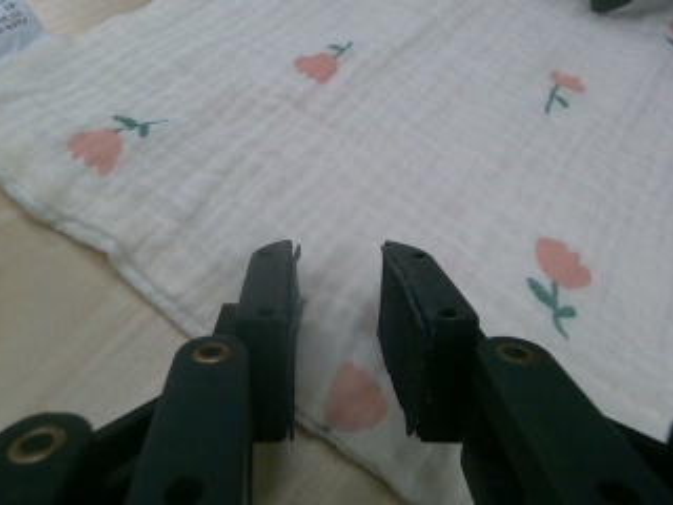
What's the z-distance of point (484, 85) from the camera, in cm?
17.6 centimetres or so.
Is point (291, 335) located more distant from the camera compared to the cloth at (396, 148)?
No
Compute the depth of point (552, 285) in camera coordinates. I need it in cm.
About 11.5 centimetres from the camera.
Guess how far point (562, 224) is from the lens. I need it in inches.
Roughly 5.2 inches from the viewpoint.
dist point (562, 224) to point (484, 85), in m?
Looks like 0.070 metres.
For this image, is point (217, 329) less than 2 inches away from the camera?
No
